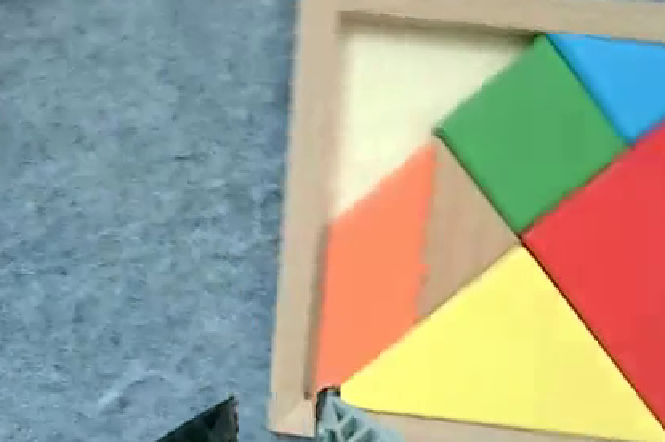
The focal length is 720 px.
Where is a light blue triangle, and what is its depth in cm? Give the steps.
Location: (638, 76)
Opposite edges: (632, 140), (643, 43)
Apparent size = sqrt((643 - 632)^2 + (140 - 43)^2) = 98 px
Actual size ≈ 2.4 cm
Depth = focal length * actual size / apparent size = 720 * 2.4 / 98 = 17.6 cm
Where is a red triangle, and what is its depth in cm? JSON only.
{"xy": [638, 252], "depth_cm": 18.8}
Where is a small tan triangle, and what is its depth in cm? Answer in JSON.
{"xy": [462, 237], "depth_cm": 19.2}
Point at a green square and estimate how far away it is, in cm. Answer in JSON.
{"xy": [534, 130], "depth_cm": 18.5}
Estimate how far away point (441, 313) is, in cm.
19.6
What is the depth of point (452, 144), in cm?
18.6
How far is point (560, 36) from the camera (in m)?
0.181
